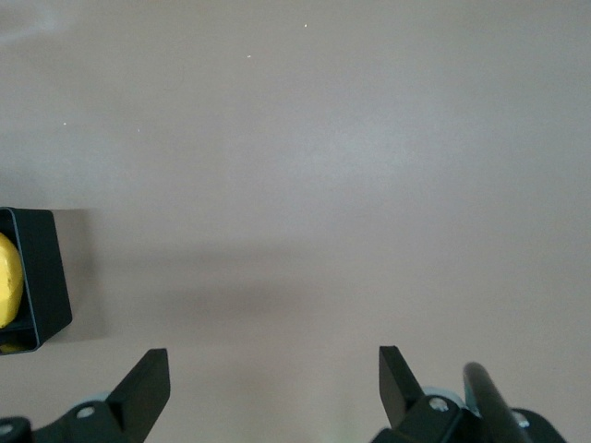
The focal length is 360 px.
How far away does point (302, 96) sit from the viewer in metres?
0.639

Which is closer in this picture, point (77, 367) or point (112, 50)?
point (112, 50)

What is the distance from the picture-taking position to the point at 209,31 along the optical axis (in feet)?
2.078

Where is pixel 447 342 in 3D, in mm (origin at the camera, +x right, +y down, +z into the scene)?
(284, 228, 675)

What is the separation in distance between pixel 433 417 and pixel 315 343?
2.003 feet

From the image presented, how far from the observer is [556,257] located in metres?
0.653

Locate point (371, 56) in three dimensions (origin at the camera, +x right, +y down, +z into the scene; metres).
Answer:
(0.131, -0.294, 0.629)

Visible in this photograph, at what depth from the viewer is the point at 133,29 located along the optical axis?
2.091ft

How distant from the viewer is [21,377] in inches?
27.91

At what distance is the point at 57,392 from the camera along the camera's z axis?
71.0 centimetres

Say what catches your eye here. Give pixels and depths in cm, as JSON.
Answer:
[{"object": "banana", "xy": [7, 278], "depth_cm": 57.8}, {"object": "box", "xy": [46, 268], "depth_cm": 63.1}]

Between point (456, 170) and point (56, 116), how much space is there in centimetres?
74.1

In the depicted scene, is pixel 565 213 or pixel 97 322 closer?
pixel 565 213

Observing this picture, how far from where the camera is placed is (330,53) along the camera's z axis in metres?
0.630

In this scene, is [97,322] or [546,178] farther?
[97,322]

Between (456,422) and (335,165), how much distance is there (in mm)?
575

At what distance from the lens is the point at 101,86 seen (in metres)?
0.649

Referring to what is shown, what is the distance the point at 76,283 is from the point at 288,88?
21.65 inches
